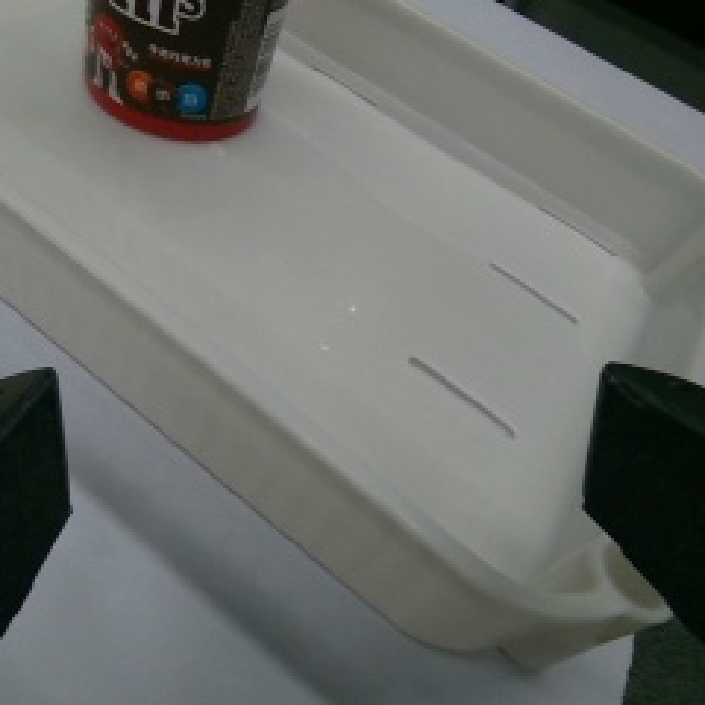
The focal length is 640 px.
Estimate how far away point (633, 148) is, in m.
0.238
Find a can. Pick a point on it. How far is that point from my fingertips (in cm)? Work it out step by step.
Where the fingertips would meet: pixel (322, 389), depth ≈ 11.2 cm
Can: pixel (180, 69), depth ≈ 20.3 cm
Forward = object depth - fingertip depth = 20.3 - 11.2 = 9.1 cm
Right of the fingertips ≈ -3.8 cm
Down from the fingertips ≈ -9.7 cm
Distance = √(forward² + right² + down²) = √(9.1² + (-3.8)² + (-9.7)²) = 13.8 cm
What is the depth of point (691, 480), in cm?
7.4
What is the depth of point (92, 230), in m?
0.188
